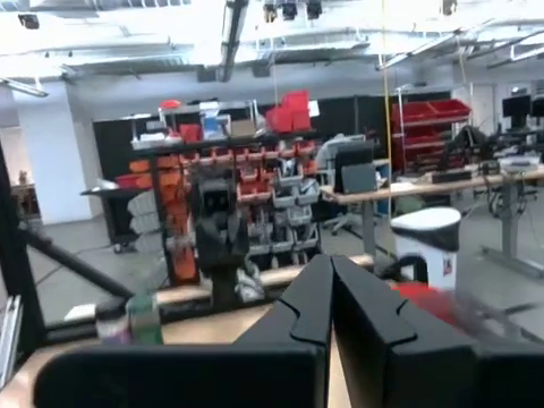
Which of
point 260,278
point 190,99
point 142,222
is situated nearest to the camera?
point 260,278

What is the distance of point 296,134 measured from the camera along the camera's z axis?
7.788 feet

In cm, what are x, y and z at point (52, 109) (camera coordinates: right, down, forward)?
(-307.2, -132.9, 528.9)

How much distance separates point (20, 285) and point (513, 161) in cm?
305.4

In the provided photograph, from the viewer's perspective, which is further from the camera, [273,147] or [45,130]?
[45,130]

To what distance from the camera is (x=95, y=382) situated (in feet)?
0.118

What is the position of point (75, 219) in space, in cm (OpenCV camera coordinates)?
(-286.5, 22.3, 548.6)

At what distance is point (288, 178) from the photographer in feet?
7.805

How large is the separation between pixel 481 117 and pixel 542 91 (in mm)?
920

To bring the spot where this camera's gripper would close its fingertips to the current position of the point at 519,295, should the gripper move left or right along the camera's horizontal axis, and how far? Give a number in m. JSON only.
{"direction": "right", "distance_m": 1.653}

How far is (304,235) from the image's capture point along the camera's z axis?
8.152 feet

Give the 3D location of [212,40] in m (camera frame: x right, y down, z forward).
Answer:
(-0.748, -2.073, 4.675)

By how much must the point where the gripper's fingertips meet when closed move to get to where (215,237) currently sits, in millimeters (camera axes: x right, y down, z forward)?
(-102, 32, 456)

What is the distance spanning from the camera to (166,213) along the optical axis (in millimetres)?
2786

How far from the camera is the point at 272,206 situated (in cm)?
245.2

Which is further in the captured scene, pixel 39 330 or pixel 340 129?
pixel 340 129

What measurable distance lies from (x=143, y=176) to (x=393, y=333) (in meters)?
2.915

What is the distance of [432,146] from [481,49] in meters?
1.523

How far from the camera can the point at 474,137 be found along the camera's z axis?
11.676 feet

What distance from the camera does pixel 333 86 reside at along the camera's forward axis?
16.872 ft

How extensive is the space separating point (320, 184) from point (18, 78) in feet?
14.999

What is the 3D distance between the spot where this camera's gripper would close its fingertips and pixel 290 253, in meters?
2.385

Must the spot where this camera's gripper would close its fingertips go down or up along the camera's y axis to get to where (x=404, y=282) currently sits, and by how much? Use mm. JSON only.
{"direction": "down", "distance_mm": 148}

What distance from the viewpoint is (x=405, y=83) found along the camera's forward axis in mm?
5103

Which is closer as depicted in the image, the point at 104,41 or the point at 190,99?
the point at 104,41

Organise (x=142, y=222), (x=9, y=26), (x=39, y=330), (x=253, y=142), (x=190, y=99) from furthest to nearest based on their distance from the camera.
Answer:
(x=190, y=99) > (x=9, y=26) > (x=142, y=222) > (x=253, y=142) > (x=39, y=330)

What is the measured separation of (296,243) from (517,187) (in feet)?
5.570
